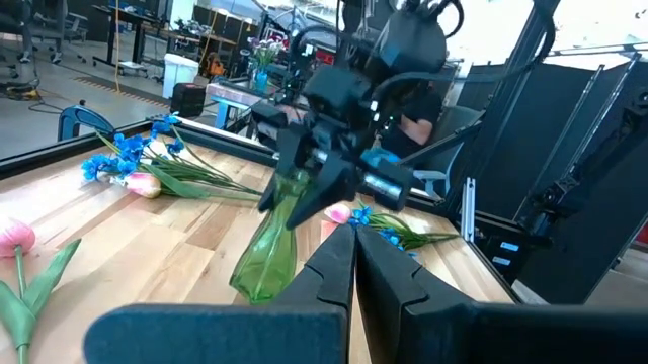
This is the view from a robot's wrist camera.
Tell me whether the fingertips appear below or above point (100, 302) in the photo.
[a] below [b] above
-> b
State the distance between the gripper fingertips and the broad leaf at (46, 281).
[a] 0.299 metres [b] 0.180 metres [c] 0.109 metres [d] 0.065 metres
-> a
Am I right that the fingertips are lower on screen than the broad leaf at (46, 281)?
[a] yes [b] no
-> b
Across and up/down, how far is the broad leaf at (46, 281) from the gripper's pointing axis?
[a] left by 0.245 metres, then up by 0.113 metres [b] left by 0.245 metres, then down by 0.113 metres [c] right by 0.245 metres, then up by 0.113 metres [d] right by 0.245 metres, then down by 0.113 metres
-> b
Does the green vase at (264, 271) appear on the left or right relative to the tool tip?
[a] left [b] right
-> a
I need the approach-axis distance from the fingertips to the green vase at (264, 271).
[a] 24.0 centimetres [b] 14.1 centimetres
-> b
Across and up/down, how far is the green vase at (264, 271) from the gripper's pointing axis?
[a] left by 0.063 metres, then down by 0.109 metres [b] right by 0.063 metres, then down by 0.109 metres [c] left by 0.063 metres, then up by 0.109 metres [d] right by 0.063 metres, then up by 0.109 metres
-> a
